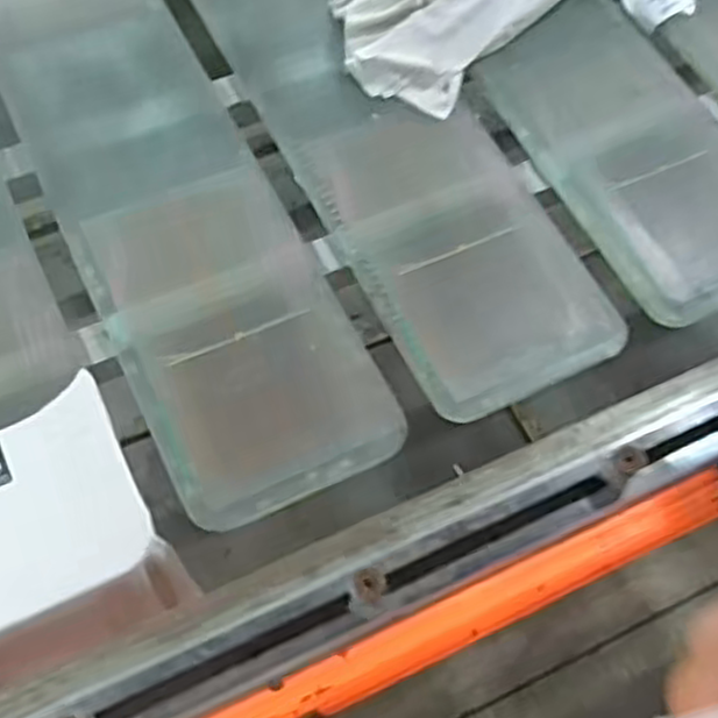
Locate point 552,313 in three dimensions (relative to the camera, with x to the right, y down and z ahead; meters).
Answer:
(0.177, -0.041, 0.801)

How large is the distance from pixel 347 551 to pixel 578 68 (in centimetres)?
57.7

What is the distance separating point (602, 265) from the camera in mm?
859

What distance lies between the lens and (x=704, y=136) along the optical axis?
92.3cm

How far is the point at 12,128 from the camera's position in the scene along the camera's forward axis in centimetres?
84.9

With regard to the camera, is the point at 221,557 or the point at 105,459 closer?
the point at 105,459

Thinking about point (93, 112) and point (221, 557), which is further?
point (221, 557)

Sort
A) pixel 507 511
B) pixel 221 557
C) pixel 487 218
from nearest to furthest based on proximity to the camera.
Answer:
pixel 507 511 < pixel 487 218 < pixel 221 557

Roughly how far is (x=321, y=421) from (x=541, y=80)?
446mm

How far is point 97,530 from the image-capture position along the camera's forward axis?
2.225ft

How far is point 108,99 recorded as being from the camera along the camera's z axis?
2.853 ft

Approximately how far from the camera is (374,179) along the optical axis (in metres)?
0.85

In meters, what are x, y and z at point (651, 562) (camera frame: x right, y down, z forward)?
(0.511, 0.359, 1.517)

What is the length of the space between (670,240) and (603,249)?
65mm

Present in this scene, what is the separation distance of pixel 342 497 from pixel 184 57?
0.85 m

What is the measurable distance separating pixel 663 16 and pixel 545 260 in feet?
1.25

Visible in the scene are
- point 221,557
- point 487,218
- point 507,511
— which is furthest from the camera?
point 221,557

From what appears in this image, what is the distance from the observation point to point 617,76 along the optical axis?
37.17 inches

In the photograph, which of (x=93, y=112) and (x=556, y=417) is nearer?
(x=93, y=112)

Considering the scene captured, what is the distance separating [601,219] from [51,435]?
55.2 centimetres

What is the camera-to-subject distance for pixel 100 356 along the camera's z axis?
2.455 ft

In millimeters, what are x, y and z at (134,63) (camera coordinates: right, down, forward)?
(-233, -304, 891)

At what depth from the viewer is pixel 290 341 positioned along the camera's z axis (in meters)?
0.76
